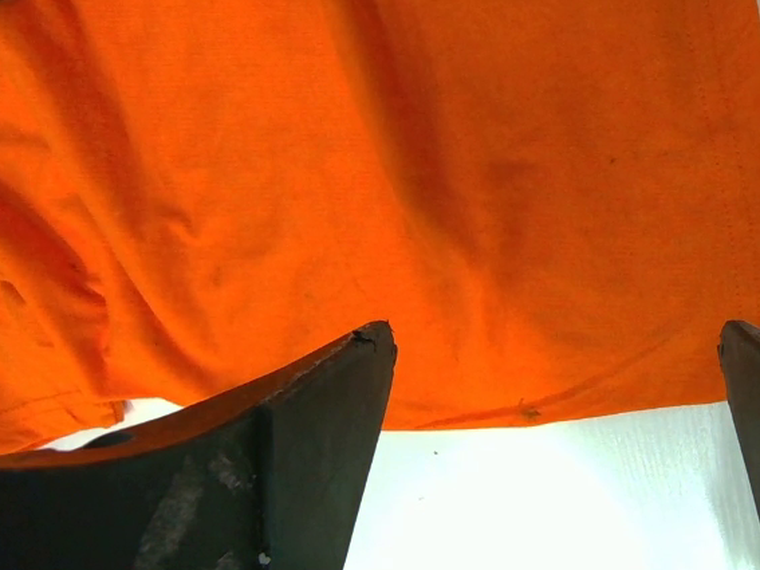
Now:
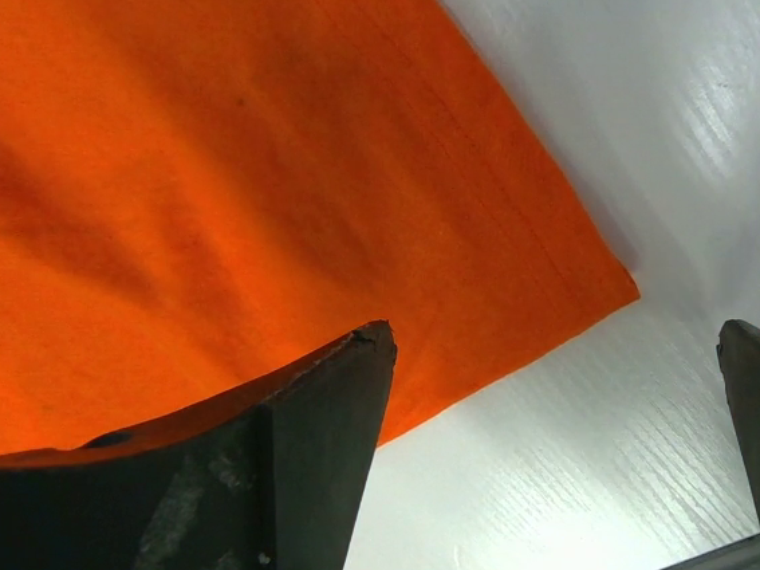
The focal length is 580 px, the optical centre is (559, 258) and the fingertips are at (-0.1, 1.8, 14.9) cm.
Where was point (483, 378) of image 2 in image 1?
[657, 398]
